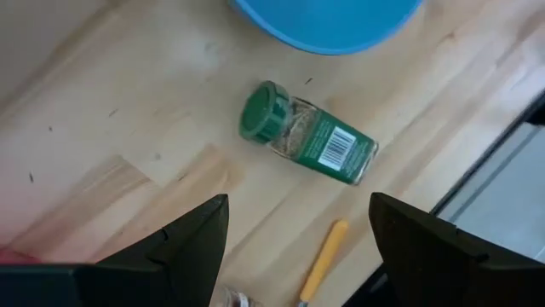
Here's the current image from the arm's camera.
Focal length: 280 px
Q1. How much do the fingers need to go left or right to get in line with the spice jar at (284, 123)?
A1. left by 0.4 centimetres

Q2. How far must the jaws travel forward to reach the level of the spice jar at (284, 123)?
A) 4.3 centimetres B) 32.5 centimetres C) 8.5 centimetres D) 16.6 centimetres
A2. C) 8.5 centimetres

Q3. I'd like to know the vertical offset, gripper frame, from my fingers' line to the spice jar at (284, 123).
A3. up by 1.3 centimetres

